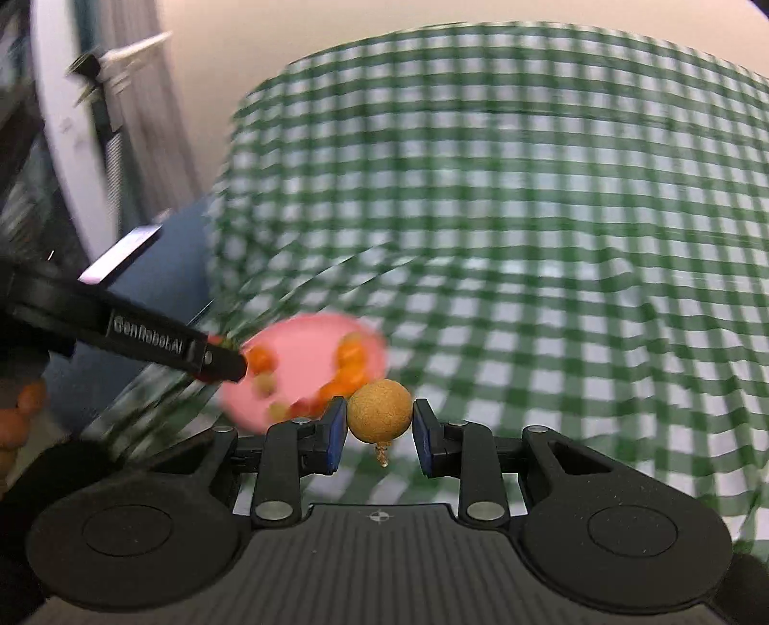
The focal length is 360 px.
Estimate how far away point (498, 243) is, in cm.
56.6
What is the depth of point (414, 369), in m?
0.405
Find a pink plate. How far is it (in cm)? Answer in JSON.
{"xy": [305, 341], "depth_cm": 46.4}
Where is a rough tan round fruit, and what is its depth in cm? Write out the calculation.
Pixel: (380, 408)
Opposite edges: (379, 380), (379, 443)
Apparent span = 443 - 380 = 63 px
Real span: about 2.3 cm
Depth = focal length * real span / apparent span = 360 * 2.3 / 63 = 13.1 cm
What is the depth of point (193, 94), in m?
0.863
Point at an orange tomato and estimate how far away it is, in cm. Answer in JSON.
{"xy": [260, 359], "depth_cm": 41.7}
